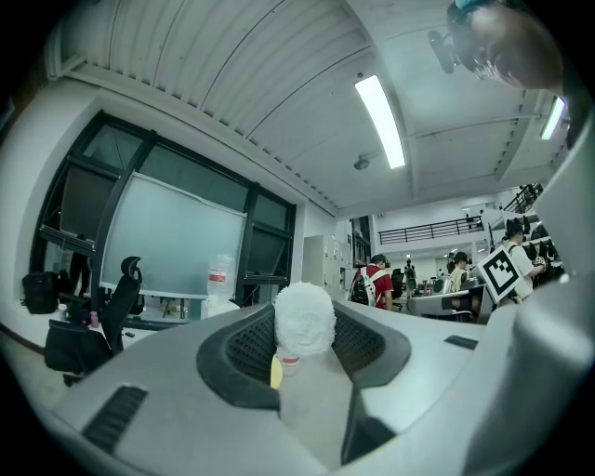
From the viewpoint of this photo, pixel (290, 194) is 2.5 metres away.
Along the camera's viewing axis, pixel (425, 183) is 2.0 metres out.
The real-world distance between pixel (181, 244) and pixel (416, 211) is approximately 8.2 metres.
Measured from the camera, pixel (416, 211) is 5.5 metres away.
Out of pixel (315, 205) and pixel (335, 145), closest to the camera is pixel (335, 145).
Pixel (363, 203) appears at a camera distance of 3.1 metres.
